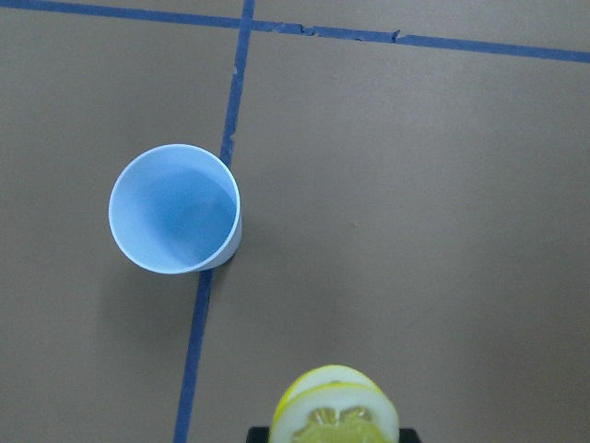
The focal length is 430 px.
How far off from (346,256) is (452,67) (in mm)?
182

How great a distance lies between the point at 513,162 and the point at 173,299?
11.27 inches

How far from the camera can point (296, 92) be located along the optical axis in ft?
1.160

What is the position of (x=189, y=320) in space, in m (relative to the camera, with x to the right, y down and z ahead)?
(-0.079, 0.075, 0.317)

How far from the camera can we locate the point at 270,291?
0.322 metres

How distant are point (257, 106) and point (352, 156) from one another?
0.088m

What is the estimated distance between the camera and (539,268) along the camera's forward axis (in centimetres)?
32.3

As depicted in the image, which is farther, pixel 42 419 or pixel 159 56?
pixel 159 56

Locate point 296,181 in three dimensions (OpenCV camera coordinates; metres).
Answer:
(0.000, -0.031, 0.339)

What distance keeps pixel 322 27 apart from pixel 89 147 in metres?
0.218

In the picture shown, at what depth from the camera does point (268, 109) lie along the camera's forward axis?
13.81 inches

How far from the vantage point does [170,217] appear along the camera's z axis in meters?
0.318

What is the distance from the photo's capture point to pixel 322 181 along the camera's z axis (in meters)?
0.338

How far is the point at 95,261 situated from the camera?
0.327 meters

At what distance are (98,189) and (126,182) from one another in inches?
3.68

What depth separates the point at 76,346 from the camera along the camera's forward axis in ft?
1.031

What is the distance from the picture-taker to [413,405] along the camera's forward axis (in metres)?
0.305

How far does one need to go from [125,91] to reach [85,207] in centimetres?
10.2

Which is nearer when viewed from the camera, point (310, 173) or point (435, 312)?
point (435, 312)

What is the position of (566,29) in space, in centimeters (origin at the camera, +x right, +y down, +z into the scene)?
(23.1, -16.2, 36.2)

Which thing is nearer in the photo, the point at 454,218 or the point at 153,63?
the point at 454,218
